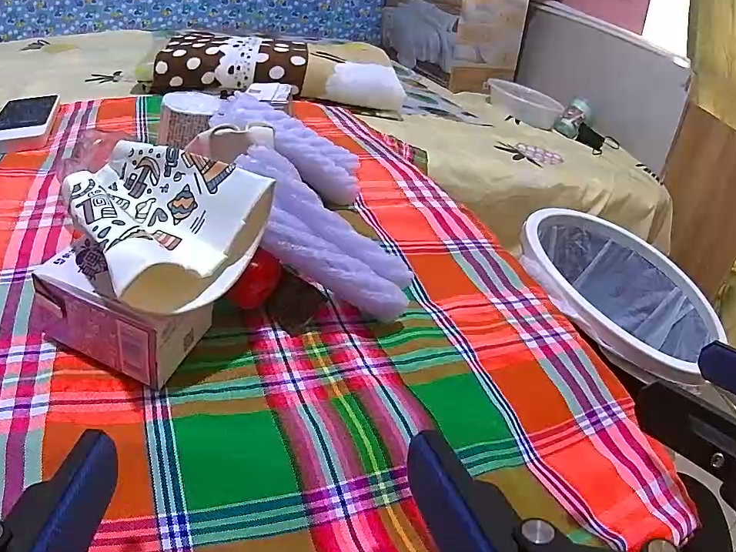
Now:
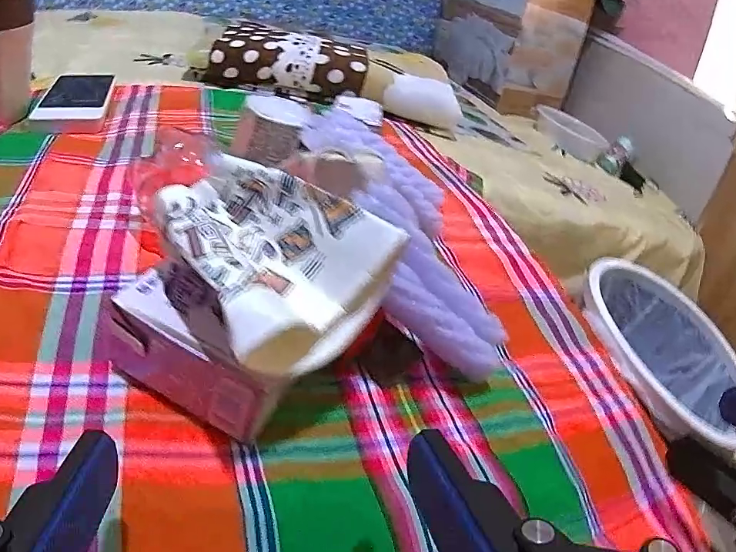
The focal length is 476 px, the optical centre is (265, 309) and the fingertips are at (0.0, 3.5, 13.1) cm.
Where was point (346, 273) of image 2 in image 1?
[223, 223]
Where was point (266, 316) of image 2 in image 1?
[141, 259]
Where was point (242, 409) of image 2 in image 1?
[143, 352]
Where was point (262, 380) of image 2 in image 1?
[149, 320]
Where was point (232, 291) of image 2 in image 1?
[111, 242]
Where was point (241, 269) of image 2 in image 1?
[124, 226]
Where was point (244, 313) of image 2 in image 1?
[121, 259]
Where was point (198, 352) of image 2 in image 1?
[99, 305]
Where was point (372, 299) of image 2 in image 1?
[252, 244]
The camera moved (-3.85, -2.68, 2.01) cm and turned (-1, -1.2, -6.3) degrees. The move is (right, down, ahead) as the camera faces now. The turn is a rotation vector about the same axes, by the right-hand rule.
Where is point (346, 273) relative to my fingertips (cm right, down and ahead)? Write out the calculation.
In image 1: (223, 223)
Lens distortion: small
With the camera's turn undone = (223, 223) rotated by (1, 1.2, 6.3) degrees = (243, 211)
Shift in x = 243 - 346 = -103 px
Pixels from centre = 243 - 265 = -22 px
Depth = (focal length * move right - pixels from centre * move ahead) / shift = (476 * (-3.85) - (-22) * 2.01) / (-103) = (-1832.6 - (-44.22)) / (-103) = -1788.38 / (-103) = 17.4 cm
Right of the camera = (x - centre x) * depth / focal length = (346 - 265) * 17.4 / 476 = 3.0 cm
Down from the camera = (y - centre y) * depth / focal length = (273 - 309) * 17.4 / 476 = -1.3 cm
From the fingertips = (right, down, depth) - fingertips = (3.0, -1.3, 17.4) - (0.0, 3.5, 13.1) = (3.0, -4.8, 4.3) cm
Between the fingers? no
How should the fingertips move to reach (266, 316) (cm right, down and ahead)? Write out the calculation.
In image 1: (141, 259)
Lens distortion: small
With the camera's turn undone = (141, 259) rotated by (1, 1.2, 6.3) degrees = (158, 238)
Shift in x = 158 - 266 = -108 px
Pixels from centre = 158 - 265 = -107 px
Depth = (focal length * move right - pixels from centre * move ahead) / shift = (476 * (-3.85) - (-107) * 2.01) / (-108) = (-1832.6 - (-215.07)) / (-108) = -1617.53 / (-108) = 15.0 cm
Right of the camera = (x - centre x) * depth / focal length = (266 - 265) * 15.0 / 476 = 0.0 cm
Down from the camera = (y - centre y) * depth / focal length = (316 - 309) * 15.0 / 476 = 0.2 cm
From the fingertips = (right, down, depth) - fingertips = (0.0, 0.2, 15.0) - (0.0, 3.5, 13.1) = (0.0, -3.3, 1.9) cm
Between the fingers? no
